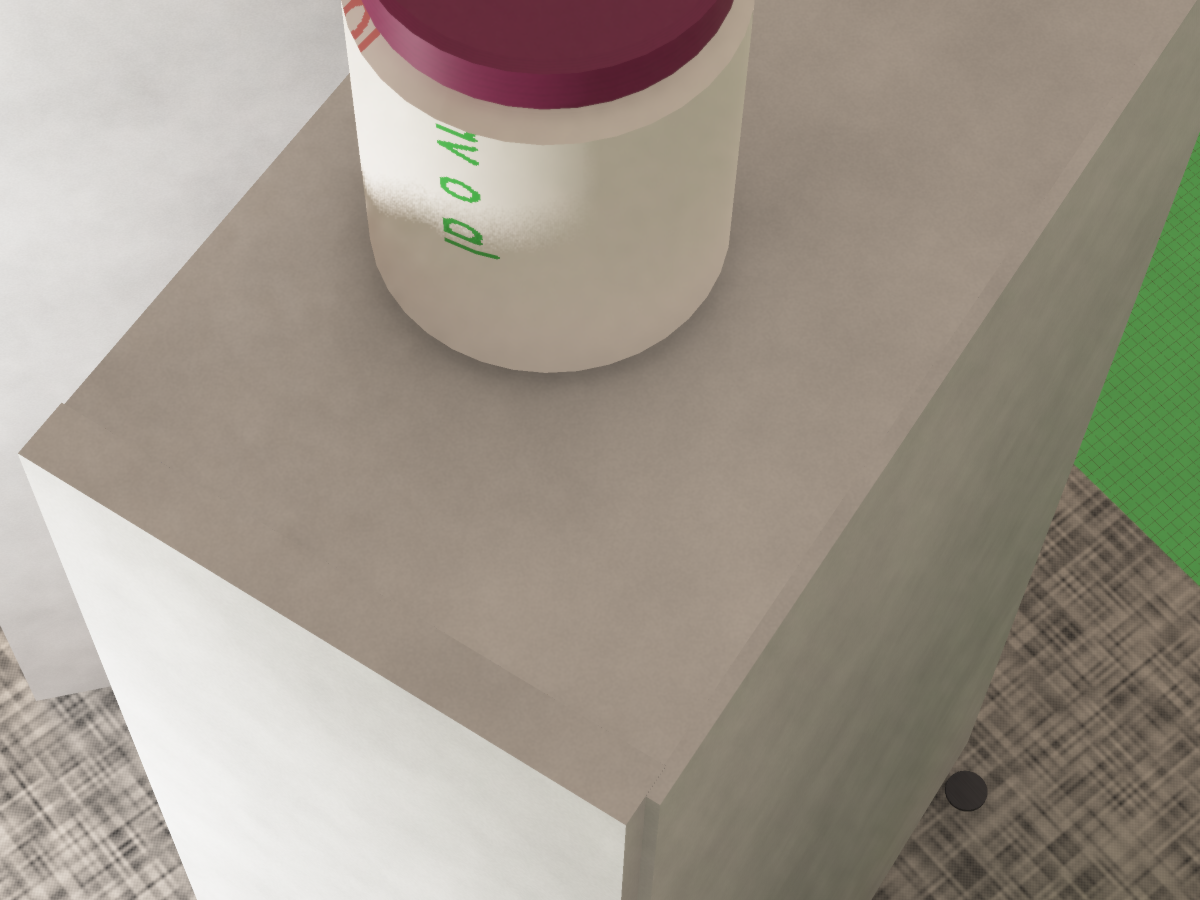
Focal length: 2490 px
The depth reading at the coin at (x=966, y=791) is 120.2 cm.
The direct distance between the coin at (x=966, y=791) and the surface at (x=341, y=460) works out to 70.6 cm.
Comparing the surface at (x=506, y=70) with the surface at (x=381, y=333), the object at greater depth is the surface at (x=381, y=333).
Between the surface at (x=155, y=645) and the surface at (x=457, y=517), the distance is 10.6 cm.
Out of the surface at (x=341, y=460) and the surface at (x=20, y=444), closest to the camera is the surface at (x=341, y=460).
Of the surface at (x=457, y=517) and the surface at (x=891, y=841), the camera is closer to the surface at (x=457, y=517).
